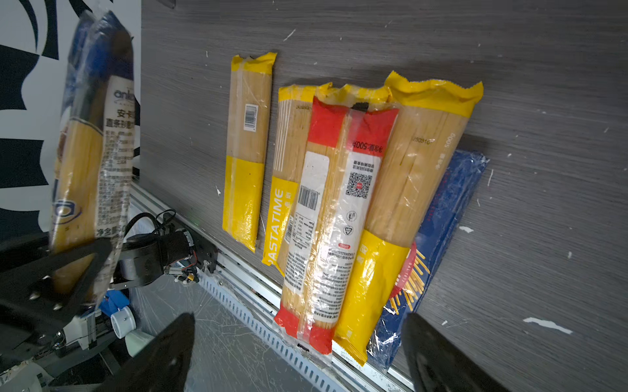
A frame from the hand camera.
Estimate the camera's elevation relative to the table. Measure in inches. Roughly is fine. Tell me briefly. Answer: The camera is at 12 inches.
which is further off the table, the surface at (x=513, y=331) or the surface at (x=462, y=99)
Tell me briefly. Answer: It's the surface at (x=462, y=99).
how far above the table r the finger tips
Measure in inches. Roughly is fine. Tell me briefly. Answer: I'd estimate 9 inches.
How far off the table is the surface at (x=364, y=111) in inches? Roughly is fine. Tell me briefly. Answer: Its height is 3 inches.
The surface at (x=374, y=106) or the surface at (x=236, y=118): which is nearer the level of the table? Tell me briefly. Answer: The surface at (x=236, y=118) is lower.
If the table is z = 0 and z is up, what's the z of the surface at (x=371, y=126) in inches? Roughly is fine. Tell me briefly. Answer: Its height is 3 inches.
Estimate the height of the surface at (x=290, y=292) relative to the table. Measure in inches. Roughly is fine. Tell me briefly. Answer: Its height is 3 inches.
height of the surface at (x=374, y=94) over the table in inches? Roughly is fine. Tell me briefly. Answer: Its height is 2 inches.
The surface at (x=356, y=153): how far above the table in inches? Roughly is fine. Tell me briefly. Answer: It's 3 inches up.
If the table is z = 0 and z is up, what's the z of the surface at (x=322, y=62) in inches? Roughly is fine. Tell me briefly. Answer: It's 0 inches up.
